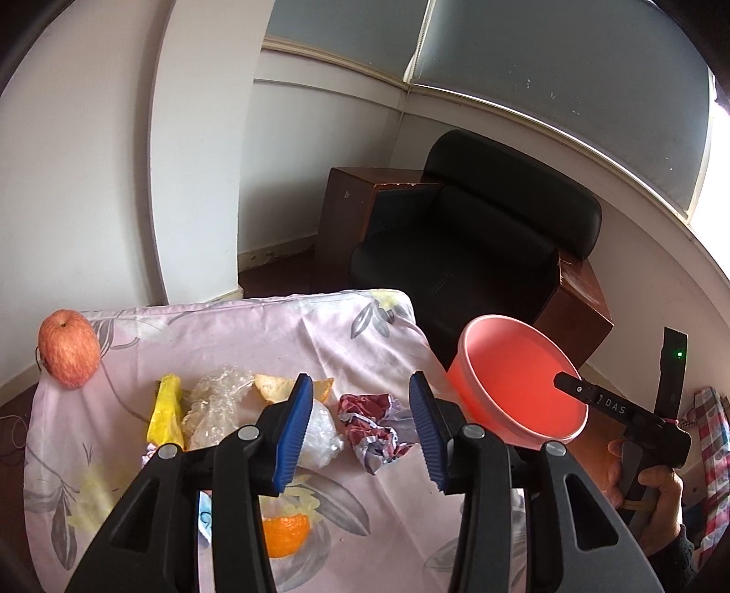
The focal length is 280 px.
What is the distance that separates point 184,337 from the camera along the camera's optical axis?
0.276 m

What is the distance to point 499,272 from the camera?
3.157ft

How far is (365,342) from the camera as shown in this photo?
0.343m

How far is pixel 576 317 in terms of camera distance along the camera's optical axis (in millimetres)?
512

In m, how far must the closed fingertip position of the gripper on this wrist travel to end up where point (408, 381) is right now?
0.186

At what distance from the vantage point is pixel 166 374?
0.776ft

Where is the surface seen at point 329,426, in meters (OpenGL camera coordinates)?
(-0.027, -0.092, -0.208)

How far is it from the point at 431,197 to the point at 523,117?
0.605 m

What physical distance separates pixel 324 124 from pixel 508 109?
0.843 m

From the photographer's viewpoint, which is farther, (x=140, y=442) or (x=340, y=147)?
(x=340, y=147)

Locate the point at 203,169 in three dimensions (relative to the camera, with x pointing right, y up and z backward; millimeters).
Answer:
(-429, 377, -601)

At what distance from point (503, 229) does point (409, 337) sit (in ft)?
2.764

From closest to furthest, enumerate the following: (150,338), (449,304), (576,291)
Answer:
1. (150,338)
2. (576,291)
3. (449,304)

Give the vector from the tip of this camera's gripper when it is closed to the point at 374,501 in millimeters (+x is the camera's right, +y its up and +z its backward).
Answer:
(10, -130, -70)

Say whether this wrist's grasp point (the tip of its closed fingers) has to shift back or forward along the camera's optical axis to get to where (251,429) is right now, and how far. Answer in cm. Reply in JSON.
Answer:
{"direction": "back", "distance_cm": 5.4}

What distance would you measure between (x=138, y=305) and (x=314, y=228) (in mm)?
943

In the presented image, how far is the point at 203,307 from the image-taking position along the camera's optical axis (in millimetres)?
302

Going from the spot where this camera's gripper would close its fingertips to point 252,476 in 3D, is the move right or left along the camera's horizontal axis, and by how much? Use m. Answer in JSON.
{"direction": "left", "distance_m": 0.030}

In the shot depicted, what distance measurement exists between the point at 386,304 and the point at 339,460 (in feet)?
0.727

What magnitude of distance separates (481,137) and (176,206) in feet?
3.980

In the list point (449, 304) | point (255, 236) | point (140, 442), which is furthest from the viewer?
point (255, 236)

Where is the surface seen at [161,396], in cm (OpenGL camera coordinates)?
(-16.7, -7.2, -18.1)

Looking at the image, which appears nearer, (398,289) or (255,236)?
(398,289)

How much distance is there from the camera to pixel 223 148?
601 millimetres

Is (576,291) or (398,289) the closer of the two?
(576,291)

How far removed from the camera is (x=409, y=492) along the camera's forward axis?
0.213 m

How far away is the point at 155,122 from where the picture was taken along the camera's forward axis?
1.352 feet
